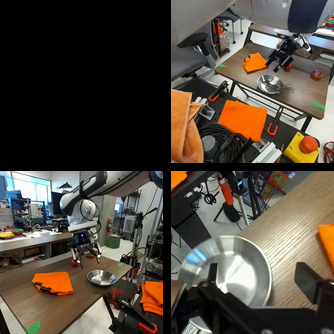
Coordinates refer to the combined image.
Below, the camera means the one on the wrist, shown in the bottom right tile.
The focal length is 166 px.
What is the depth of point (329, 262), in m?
0.236
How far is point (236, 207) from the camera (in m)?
1.228
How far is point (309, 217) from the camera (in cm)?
27.6
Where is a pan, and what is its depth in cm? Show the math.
Location: (243, 279)
Endpoints: (187, 255), (271, 279)
Apparent span = √((271 − 187)² + (279 − 255)²) = 87 px
Physical span ≈ 13.5 cm
Distance = focal length × physical span ÷ apparent span = 166 × 13.5 ÷ 87 = 25.8 cm
